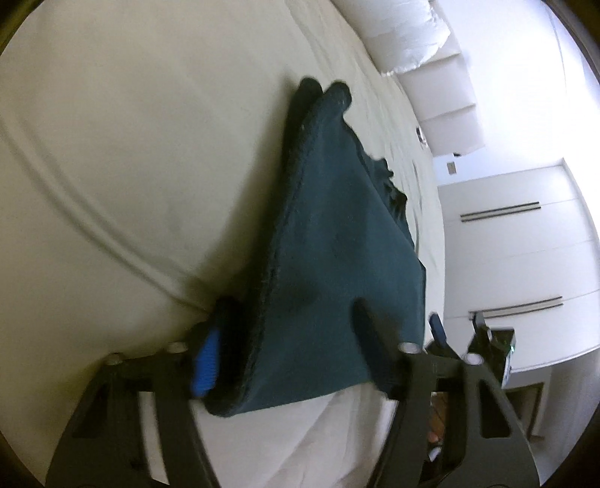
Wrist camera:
- Need the closer of the cream bedsheet seen at <113, 150> and the dark teal garment seen at <330, 225> to the camera.
- the cream bedsheet
- distance from camera to point <105, 329>? Round it.
- roughly 0.06 m
- Which has the lower depth value, point <480, 207> or point <479, 306>?
- point <479, 306>
- Does point <292, 160> sit beyond the 0.3 m mark from the camera? True or false?
- false
- Please report the distance between the lens and point <456, 210>. Round it.
- roughly 2.07 m
- What's the camera's distance to point <201, 276>? Round it.
- roughly 0.10 m
- Calculate the distance from the cream bedsheet seen at <113, 150> to the dark teal garment seen at <330, 225>. Round it.
- roughly 0.15 m
- How far is point <245, 116> from where the picture was taken? Round it.
- roughly 0.13 m
